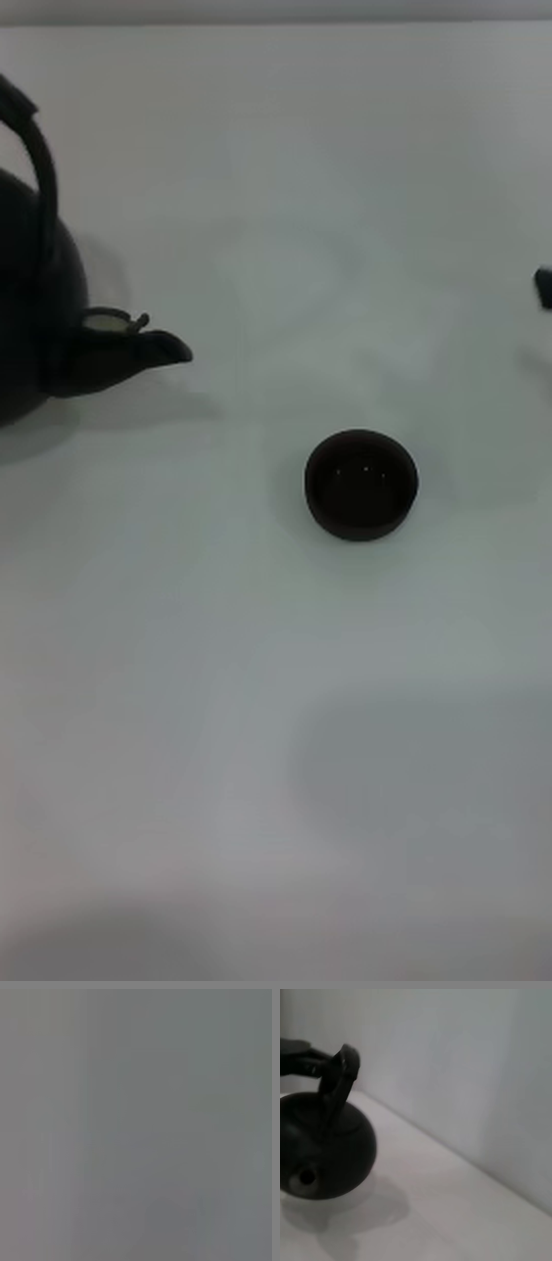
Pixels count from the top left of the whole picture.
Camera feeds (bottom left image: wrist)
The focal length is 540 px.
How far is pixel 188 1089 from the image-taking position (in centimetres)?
43.0

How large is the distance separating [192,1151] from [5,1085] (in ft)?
0.530

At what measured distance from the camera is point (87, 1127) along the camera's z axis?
1.285 feet

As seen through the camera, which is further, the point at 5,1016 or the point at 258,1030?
the point at 258,1030

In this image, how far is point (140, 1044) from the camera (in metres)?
0.402

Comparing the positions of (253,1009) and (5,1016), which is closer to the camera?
(5,1016)

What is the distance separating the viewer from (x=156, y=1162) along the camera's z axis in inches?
16.75

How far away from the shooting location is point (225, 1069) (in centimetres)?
44.5

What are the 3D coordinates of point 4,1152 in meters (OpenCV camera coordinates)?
(-0.086, 0.018, 0.365)

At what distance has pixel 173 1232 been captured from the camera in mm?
445

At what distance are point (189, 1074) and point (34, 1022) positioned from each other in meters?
0.131

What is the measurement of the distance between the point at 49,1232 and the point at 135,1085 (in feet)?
0.402

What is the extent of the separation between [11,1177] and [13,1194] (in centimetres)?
1.2

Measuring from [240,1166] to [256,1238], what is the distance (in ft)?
0.245

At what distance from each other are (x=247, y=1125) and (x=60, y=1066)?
0.180 m

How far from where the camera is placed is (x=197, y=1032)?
0.425 metres

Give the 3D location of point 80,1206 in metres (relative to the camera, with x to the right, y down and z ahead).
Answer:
(-0.040, 0.060, 0.400)

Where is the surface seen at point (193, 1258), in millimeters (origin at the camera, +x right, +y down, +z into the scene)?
(49, 114, 460)

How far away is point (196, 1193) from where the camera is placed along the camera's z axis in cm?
45.1

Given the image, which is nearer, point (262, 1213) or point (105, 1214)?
point (105, 1214)

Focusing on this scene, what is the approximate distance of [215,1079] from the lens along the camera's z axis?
44.2 cm
